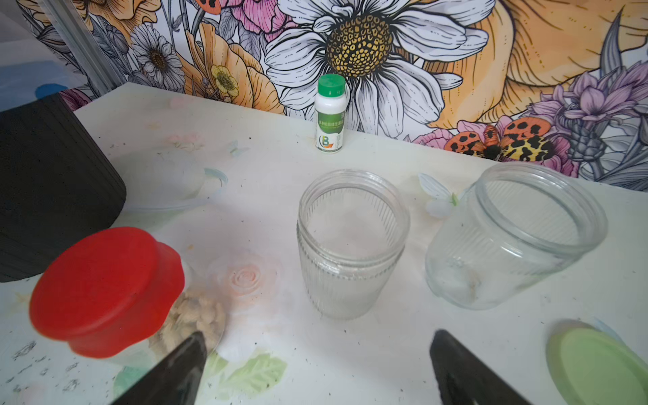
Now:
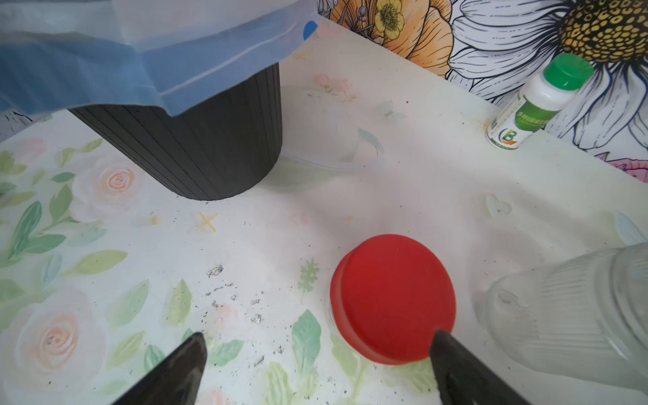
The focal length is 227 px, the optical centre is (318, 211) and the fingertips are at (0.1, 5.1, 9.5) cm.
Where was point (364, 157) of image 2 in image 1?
[209, 190]
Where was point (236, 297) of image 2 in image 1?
[48, 370]
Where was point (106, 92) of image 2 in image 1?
out of view
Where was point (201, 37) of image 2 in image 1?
out of view
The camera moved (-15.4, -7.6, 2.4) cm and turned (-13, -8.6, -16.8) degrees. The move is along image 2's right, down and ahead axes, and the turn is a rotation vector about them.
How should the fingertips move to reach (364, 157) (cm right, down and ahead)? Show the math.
Same point in image 1: (209, 190)
Lens distortion: small
Without the rotation = (209, 190) rotated by (13, 8.6, 16.8) degrees = (261, 113)
Disparity in x = 261 - 364 = -103 px
Pixels from centre = 261 - 318 = -57 px
Depth = (focal length * move right - pixels from centre * move ahead) / disparity = (227 * (-15.4) - (-57) * 2.4) / (-103) = (-3495.8 - (-136.8)) / (-103) = -3359 / (-103) = 32.6 cm
Right of the camera: about 6.7 cm
Down from the camera: about -7.2 cm
From the fingertips = (right, down, depth) - fingertips = (6.7, -7.2, 32.6) - (0.1, 5.1, 9.5) = (6.6, -12.3, 23.1) cm
Would the fingertips close on that exact spot? no
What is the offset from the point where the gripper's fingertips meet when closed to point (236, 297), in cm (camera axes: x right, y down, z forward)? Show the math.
Same point in image 1: (48, 370)
Lens distortion: small
Without the rotation = (48, 370) rotated by (13, 8.6, 16.8) degrees = (115, 228)
Disparity in x = 115 - 236 = -121 px
Pixels from centre = 115 - 318 = -203 px
Depth = (focal length * move right - pixels from centre * move ahead) / disparity = (227 * (-15.4) - (-203) * 2.4) / (-121) = (-3495.8 - (-487.2)) / (-121) = -3008.6 / (-121) = 24.9 cm
Right of the camera: about -8.9 cm
Down from the camera: about 8.7 cm
From the fingertips = (right, down, depth) - fingertips = (-8.9, 8.7, 24.9) - (0.1, 5.1, 9.5) = (-9.0, 3.6, 15.4) cm
Would the fingertips close on that exact spot? no
